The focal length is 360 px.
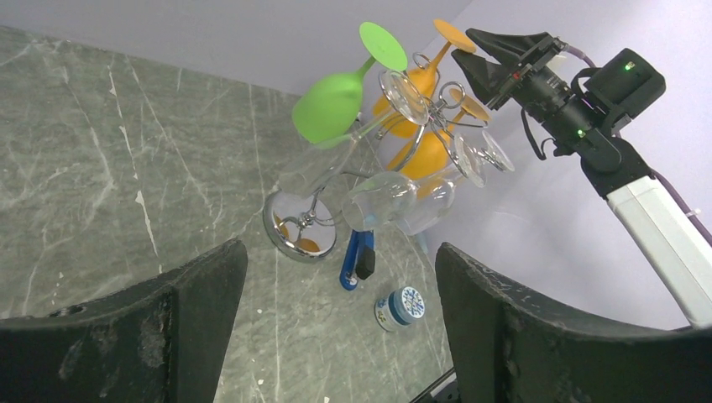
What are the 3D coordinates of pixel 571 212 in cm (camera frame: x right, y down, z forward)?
(43.8, 1.8, 72.8)

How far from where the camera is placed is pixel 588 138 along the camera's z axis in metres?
0.437

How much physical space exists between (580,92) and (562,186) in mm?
328

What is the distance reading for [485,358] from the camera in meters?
0.092

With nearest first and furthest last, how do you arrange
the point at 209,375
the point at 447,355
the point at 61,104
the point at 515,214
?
the point at 209,375
the point at 61,104
the point at 447,355
the point at 515,214

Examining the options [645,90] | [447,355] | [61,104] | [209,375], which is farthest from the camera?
[447,355]

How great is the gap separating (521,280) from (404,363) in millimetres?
336

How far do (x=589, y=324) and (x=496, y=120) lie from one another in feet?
2.722

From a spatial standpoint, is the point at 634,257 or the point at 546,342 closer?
the point at 546,342

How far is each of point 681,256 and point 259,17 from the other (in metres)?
0.719

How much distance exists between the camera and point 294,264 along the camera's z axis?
0.609 meters

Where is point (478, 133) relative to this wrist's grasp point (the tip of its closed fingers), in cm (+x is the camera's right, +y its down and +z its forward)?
(16.9, -11.0, 32.9)

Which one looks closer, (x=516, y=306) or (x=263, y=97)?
(x=516, y=306)

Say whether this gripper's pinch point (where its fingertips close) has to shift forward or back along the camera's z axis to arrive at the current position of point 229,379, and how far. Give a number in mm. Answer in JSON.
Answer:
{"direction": "forward", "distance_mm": 298}

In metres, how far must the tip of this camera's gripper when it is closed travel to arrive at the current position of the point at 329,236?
0.525

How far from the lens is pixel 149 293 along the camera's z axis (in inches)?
3.44

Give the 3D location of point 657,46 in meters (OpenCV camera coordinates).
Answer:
(0.537, -0.279, 0.635)

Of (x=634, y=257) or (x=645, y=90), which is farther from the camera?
(x=634, y=257)

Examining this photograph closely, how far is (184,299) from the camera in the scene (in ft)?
0.309

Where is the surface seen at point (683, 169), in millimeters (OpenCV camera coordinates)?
(566, -60, 617)

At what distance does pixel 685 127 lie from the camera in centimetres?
61.5

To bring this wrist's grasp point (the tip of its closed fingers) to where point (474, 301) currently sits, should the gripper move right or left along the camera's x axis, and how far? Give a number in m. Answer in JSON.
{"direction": "right", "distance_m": 0.039}

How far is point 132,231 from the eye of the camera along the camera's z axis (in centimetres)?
46.4

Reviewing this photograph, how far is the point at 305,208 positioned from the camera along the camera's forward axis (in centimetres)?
66.4

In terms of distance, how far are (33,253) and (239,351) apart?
0.838 feet

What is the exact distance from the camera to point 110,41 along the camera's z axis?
580 mm

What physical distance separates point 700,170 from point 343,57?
71.4 cm
